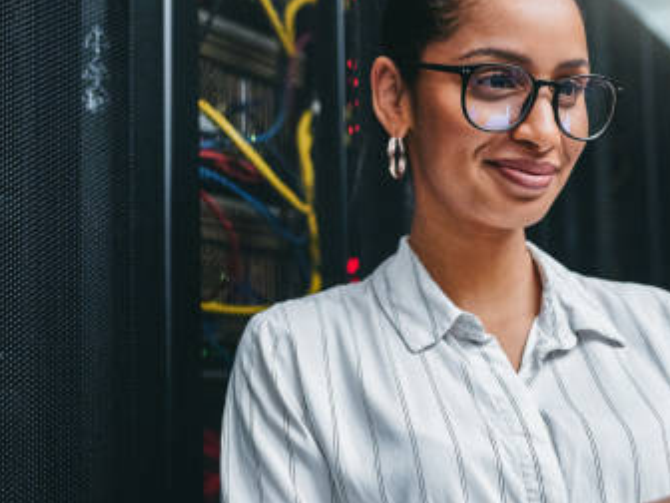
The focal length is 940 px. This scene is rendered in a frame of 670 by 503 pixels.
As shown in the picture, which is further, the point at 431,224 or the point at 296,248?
the point at 296,248

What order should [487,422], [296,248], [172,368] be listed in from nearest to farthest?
1. [487,422]
2. [172,368]
3. [296,248]

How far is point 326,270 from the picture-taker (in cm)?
137

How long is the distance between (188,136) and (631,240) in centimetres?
166

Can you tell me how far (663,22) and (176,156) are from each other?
540 cm

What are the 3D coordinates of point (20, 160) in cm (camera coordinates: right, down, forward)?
(-29, -8, 92)

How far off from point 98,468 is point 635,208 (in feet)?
6.19

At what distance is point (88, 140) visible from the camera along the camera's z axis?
102cm

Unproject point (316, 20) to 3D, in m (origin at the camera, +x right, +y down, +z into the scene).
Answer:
(-0.03, -0.34, 1.42)

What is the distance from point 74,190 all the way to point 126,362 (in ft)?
0.63

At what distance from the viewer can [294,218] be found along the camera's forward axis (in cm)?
137

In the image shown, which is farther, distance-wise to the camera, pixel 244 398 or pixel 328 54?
pixel 328 54

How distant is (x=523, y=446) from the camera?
869mm

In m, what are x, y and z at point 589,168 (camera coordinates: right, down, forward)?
(0.58, -0.19, 2.13)

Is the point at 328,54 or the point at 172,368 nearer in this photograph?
the point at 172,368

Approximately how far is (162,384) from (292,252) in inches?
14.3

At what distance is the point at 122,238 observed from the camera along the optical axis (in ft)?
3.45

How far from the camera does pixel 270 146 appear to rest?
52.4 inches

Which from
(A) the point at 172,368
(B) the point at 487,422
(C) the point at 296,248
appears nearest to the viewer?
(B) the point at 487,422

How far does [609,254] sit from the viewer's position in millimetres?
2256

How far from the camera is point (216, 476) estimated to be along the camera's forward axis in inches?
46.7

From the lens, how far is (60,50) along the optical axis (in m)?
0.98

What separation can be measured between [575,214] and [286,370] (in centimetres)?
129
